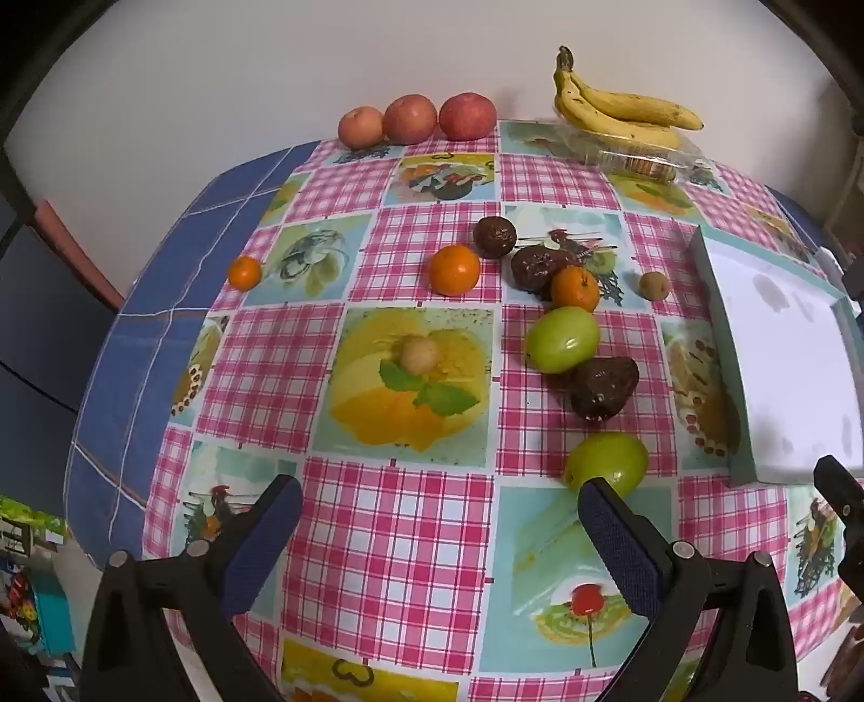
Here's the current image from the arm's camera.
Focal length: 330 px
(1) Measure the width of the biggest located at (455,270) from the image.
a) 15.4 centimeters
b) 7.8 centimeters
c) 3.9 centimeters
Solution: c
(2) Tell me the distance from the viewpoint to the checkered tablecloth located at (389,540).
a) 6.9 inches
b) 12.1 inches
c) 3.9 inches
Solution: a
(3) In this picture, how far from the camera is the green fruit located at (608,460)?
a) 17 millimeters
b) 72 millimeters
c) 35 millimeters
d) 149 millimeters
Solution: d
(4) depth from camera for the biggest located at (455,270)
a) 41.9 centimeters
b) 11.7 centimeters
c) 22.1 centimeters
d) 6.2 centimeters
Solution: c
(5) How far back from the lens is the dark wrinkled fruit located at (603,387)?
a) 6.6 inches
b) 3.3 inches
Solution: a
